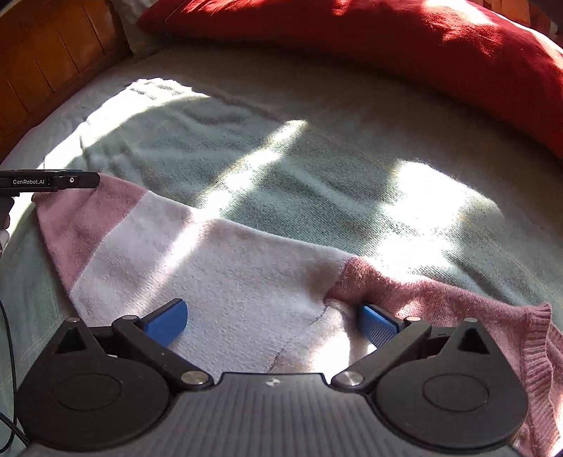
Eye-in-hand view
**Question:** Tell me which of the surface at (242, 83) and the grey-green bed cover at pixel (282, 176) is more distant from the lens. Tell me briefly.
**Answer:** The surface at (242, 83), by depth.

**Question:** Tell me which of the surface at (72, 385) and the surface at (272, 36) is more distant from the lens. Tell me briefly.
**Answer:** The surface at (272, 36), by depth.

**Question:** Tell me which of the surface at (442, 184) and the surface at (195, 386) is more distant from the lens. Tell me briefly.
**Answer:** The surface at (442, 184), by depth.

